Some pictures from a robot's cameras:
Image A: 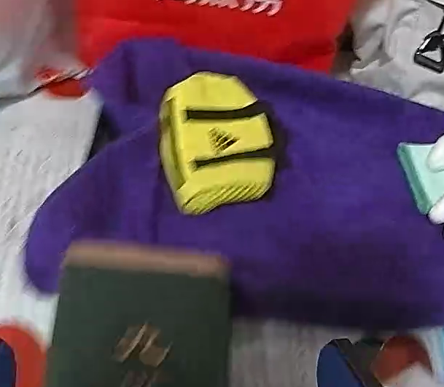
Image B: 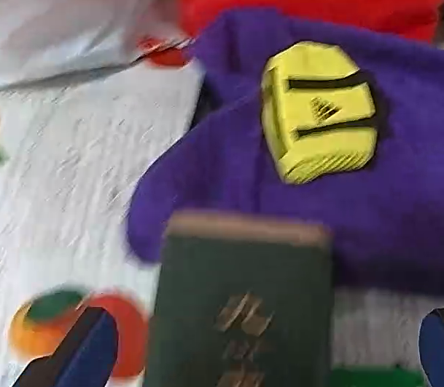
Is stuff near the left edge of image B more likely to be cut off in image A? yes
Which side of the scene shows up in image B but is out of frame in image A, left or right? left
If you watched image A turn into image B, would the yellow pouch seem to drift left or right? right
